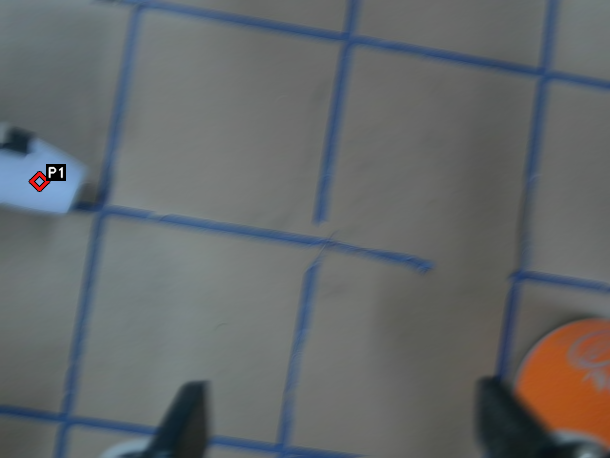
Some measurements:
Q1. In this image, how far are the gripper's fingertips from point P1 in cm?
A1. About 40.7 cm straight-line.

